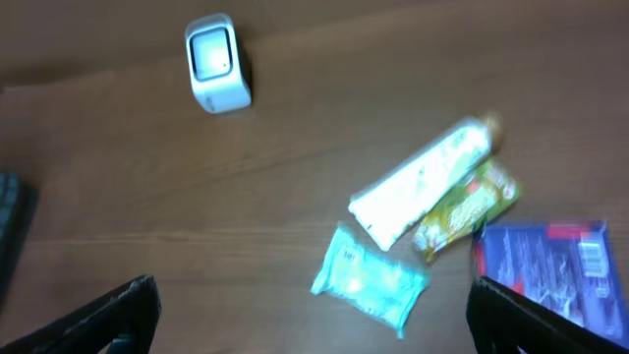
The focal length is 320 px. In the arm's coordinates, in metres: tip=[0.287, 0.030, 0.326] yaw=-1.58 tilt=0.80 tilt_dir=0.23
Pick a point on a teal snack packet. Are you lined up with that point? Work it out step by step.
Teal snack packet: at (380, 285)
Going straight down, the gripper lands at: (375, 290)
Gap right in the picture ≈ 0.007 m
Gap up in the picture ≈ 0.005 m
Picture right, in the arm's axes = (cos(yaw), sin(yaw)) = (cos(-1.58), sin(-1.58)) = (-0.009, -1.000)
Picture up, in the arm's axes = (-sin(yaw), cos(yaw)) = (1.000, -0.009)
Move = gap right · picture right + gap up · picture up = 0.007 · (-0.009, -1.000) + 0.005 · (1.000, -0.009) = (0.005, -0.007) m
Target = tip + move = (0.287, 0.030) + (0.005, -0.007) = (0.292, 0.023) m
Length of the move = √(0.005² + (-0.007)²) = 0.009 m
Lined up (within 0.02 m)? 0.009 < 0.02, so yes
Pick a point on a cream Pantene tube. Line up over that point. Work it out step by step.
Cream Pantene tube: at (387, 206)
Going straight down, the gripper lands at: (375, 290)
Gap right in the picture ≈ 0.022 m
Gap up in the picture ≈ 0.101 m
Picture right, in the arm's axes = (cos(yaw), sin(yaw)) = (cos(-1.58), sin(-1.58)) = (-0.009, -1.000)
Picture up, in the arm's axes = (-sin(yaw), cos(yaw)) = (1.000, -0.009)
Move = gap right · picture right + gap up · picture up = 0.022 · (-0.009, -1.000) + 0.101 · (1.000, -0.009) = (0.101, -0.023) m
Target = tip + move = (0.287, 0.030) + (0.101, -0.023) = (0.388, 0.007) m
Length of the move = √(0.101² + (-0.023)²) = 0.104 m
Lined up already (within 0.02 m)? 0.104 ≥ 0.02, so no
